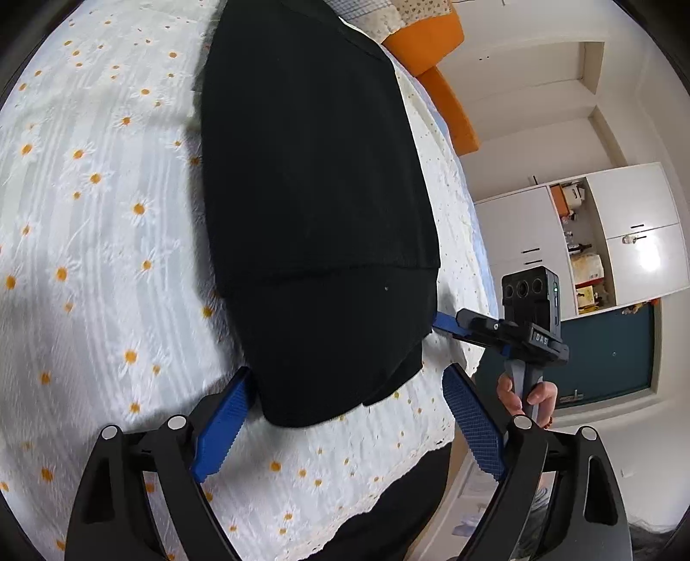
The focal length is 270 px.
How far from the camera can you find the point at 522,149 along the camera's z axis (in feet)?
5.78

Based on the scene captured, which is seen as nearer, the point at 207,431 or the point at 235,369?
the point at 207,431

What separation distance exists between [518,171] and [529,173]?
0.11 meters

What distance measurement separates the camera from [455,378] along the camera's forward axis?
106mm

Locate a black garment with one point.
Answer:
(314,207)

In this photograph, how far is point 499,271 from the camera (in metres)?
1.63

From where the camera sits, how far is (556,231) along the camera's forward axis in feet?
4.41

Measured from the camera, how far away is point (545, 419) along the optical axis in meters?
0.20

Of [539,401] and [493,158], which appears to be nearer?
[539,401]

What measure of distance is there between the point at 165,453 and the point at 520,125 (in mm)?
2835

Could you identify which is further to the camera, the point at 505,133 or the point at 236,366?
the point at 505,133

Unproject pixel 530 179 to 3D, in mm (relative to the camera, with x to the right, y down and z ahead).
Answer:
(1594, -1039, 1769)

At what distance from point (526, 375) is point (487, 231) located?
1.77m

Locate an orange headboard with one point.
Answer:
[436,47]

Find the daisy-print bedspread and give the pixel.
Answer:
(108,258)

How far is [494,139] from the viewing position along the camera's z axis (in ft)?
6.30

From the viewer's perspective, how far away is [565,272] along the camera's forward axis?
4.404 ft

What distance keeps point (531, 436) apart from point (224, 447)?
0.10 meters

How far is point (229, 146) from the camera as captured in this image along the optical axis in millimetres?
99

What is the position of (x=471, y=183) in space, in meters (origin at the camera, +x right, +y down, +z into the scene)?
(1.136, -1.061, 2.124)
